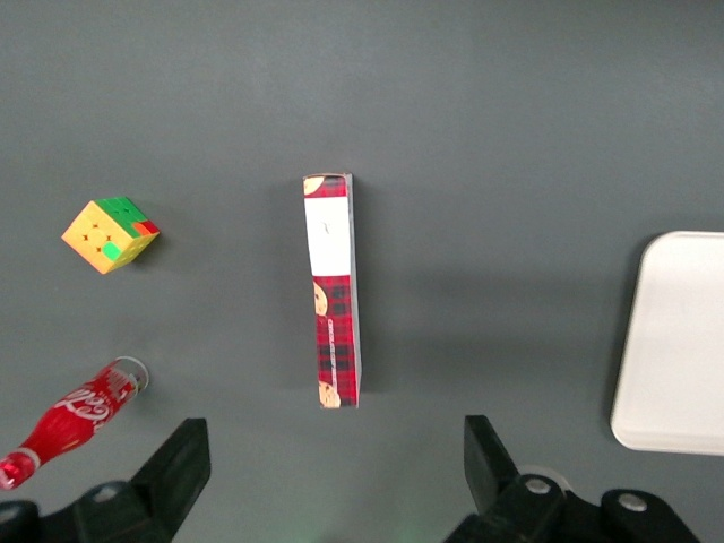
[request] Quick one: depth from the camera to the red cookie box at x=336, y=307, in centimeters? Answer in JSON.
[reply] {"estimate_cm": 42.7}
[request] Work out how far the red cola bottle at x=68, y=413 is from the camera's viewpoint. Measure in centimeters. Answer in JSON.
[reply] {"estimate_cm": 44.9}
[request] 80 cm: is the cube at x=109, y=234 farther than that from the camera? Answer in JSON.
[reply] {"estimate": false}
